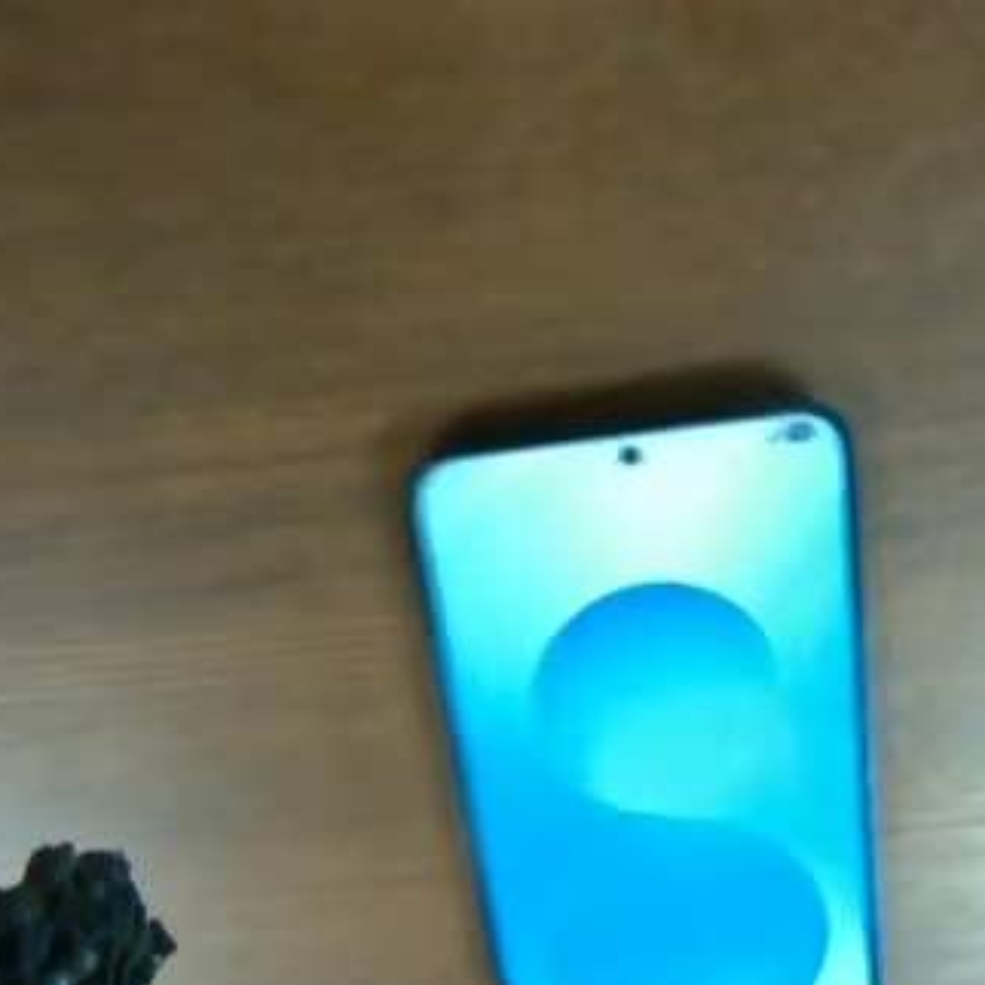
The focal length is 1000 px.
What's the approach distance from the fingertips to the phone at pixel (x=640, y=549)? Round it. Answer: About 9 cm.
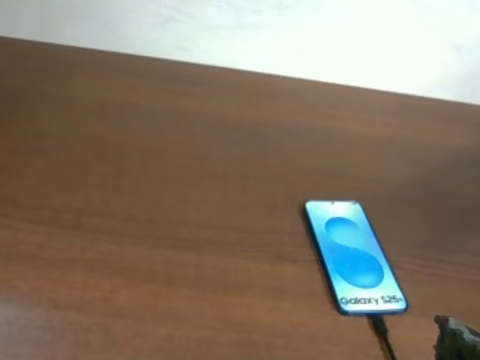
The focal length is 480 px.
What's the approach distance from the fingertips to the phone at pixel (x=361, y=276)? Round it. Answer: About 34 cm.
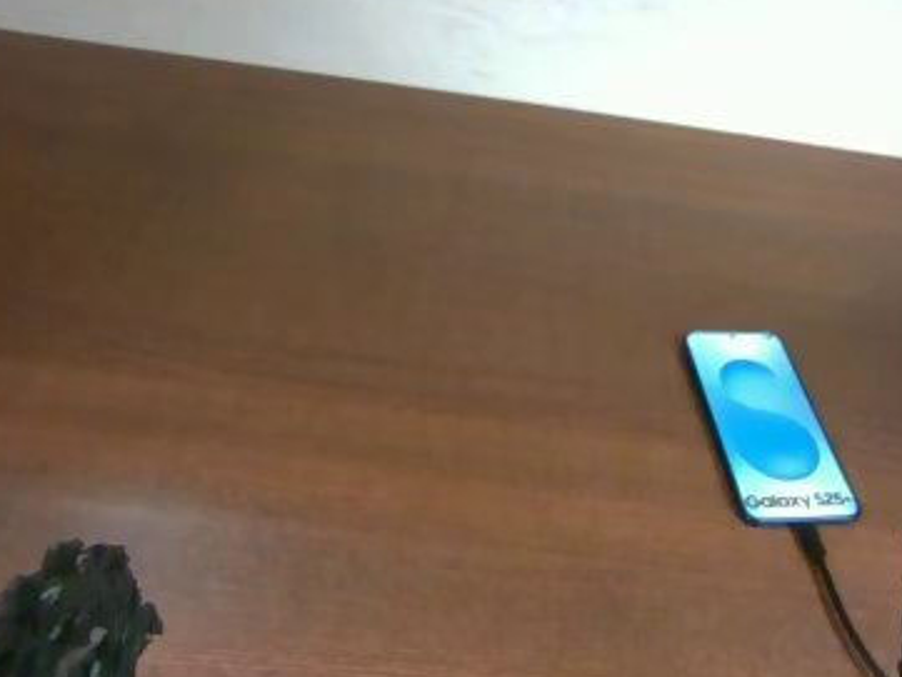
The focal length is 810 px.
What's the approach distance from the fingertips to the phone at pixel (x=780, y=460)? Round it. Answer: About 34 cm.
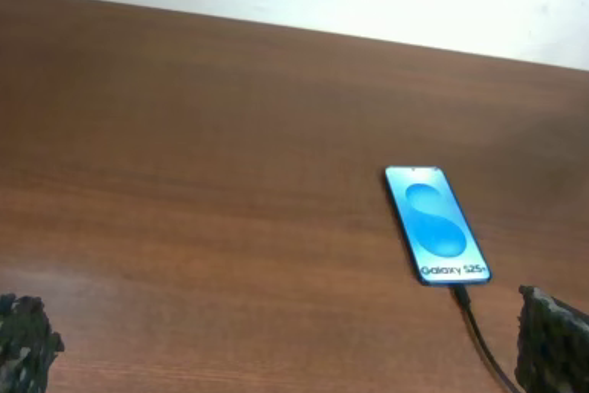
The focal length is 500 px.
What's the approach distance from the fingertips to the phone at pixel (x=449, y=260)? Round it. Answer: About 33 cm.
